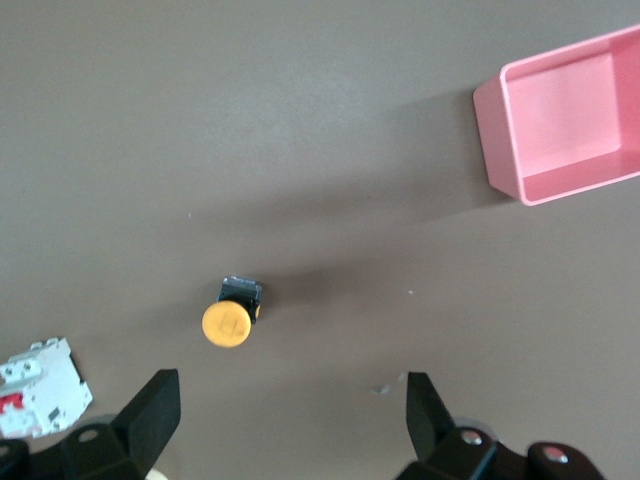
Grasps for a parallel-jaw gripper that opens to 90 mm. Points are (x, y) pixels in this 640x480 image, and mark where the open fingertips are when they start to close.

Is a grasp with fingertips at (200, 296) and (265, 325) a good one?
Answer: Yes

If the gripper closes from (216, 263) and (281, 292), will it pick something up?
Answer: No

